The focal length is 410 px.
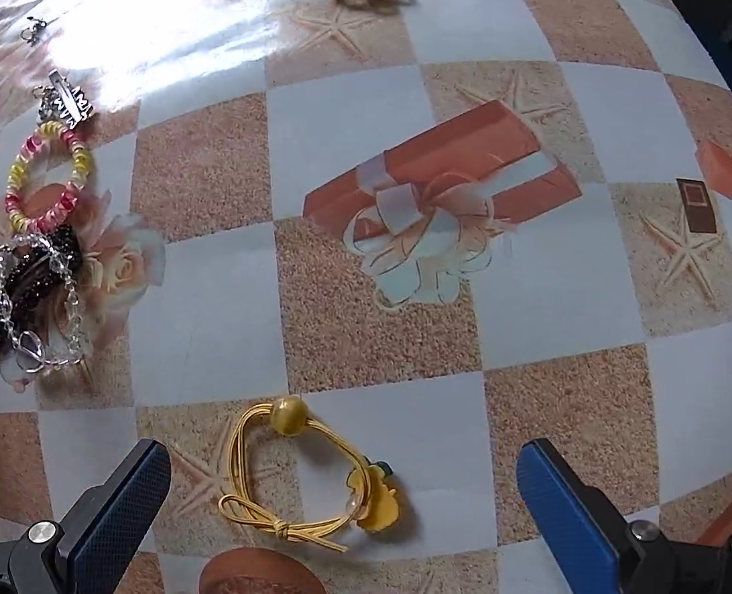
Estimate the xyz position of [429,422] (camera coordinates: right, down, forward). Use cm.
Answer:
(2.1, 4.2, 13.2)

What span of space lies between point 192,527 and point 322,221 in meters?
0.127

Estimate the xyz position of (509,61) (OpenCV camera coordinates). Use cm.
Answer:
(6.5, -10.6, 15.5)

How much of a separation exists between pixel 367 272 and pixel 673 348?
124mm

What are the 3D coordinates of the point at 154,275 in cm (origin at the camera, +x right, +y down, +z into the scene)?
(-8.5, -1.0, 15.1)

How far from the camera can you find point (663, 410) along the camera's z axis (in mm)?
123

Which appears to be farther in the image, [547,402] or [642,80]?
[642,80]

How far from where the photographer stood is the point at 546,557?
0.379 feet

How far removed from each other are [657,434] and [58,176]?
0.300 metres

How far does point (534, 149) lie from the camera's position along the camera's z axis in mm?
147

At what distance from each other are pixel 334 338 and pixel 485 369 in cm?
5.3

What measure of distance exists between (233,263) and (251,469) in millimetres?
76

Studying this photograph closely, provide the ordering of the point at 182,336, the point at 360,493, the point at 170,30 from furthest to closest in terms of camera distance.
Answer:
the point at 170,30 > the point at 182,336 > the point at 360,493

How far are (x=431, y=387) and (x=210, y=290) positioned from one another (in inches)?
3.45

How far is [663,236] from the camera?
13.6cm

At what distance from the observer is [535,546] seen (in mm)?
117

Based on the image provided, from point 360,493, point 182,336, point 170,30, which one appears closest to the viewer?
point 360,493

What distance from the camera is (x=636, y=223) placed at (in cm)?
13.8

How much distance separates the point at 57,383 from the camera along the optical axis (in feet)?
0.482

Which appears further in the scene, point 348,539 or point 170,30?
point 170,30

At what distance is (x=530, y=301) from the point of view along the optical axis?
0.448 ft

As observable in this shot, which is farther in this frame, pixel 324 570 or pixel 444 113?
pixel 444 113

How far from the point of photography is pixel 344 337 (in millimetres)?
140
